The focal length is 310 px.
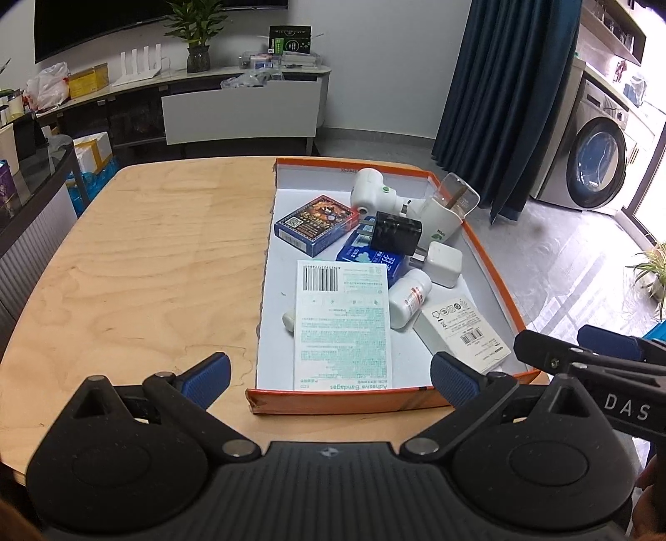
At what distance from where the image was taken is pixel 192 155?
1311 millimetres

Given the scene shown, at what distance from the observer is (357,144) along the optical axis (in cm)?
157.4

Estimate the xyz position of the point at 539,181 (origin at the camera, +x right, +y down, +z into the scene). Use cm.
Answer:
(115.6, -57.2, 138.8)

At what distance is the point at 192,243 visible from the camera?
33.2 cm

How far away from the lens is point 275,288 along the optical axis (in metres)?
0.296

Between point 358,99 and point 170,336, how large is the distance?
5.210ft

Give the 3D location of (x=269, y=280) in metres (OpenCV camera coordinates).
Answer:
(-0.061, -0.004, 0.303)

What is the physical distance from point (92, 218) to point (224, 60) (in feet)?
4.214

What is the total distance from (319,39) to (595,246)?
182.4 cm

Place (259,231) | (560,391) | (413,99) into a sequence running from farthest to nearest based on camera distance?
(413,99) > (259,231) > (560,391)

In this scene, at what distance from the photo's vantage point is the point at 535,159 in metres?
0.949

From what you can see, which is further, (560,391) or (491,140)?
(491,140)

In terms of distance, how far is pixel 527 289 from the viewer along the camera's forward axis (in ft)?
3.071

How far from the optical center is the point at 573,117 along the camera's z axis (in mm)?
1057

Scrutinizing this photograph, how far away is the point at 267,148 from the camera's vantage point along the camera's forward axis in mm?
1385

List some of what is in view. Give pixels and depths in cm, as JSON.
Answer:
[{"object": "orange-rimmed tray", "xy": [491, 266], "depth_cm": 28.7}]

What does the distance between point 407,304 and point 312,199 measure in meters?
0.221

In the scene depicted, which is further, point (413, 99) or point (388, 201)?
point (413, 99)
